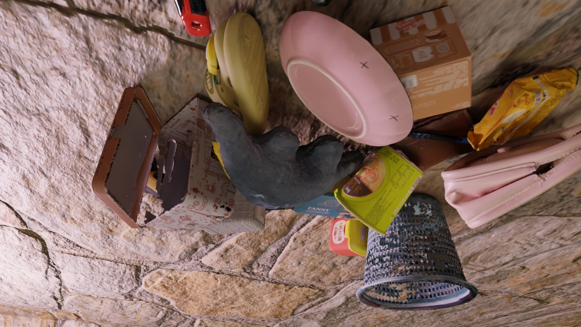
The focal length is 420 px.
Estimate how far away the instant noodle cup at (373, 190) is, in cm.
70.0
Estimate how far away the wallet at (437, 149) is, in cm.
66.3
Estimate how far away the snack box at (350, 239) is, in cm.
94.5
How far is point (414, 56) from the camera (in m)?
0.447
